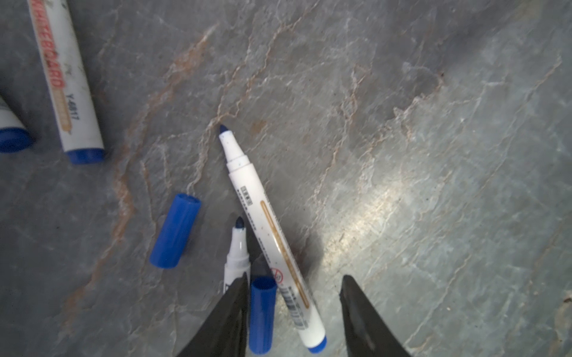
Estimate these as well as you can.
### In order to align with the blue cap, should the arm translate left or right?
Left

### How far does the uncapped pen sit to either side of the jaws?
0.8 cm left

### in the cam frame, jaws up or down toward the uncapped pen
Up

